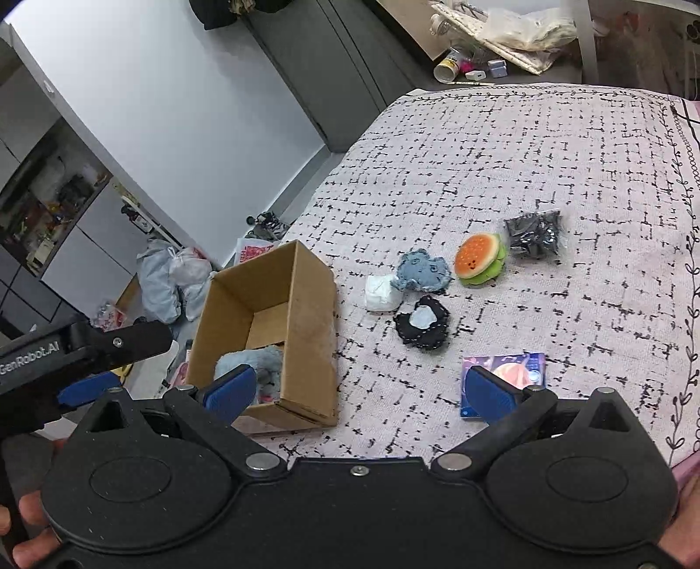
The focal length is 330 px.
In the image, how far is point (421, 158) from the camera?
501 millimetres

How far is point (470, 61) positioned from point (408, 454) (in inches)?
35.59

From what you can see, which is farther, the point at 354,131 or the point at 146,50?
the point at 354,131

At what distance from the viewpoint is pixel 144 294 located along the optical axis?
1.329 m

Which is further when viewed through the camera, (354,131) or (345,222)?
(354,131)

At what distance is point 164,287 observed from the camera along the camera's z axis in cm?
132.0

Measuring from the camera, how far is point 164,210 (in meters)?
1.126

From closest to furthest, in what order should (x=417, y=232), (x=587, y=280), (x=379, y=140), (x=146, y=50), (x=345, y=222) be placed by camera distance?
(x=587, y=280) → (x=417, y=232) → (x=345, y=222) → (x=379, y=140) → (x=146, y=50)

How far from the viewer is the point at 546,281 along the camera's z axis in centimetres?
27.6

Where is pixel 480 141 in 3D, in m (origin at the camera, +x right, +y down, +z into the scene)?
(0.191, -0.233, 0.457)

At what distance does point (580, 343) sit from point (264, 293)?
1.241ft

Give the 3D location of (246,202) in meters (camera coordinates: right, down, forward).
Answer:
(-0.522, -0.397, 1.416)

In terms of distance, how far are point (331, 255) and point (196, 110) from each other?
3.773 feet

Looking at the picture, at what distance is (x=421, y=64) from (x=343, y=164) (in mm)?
432

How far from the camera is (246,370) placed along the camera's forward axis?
0.386 feet

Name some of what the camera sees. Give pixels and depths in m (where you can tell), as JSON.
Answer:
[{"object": "bed", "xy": [502, 145], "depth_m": 0.428}, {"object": "black packet", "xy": [533, 236], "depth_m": 0.282}, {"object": "burger toy", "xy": [479, 259], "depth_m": 0.297}, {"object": "open box", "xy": [306, 332], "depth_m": 0.309}, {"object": "flat printed card", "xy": [507, 373]}]

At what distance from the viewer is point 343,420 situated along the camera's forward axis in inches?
12.16

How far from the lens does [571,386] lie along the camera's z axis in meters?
0.214
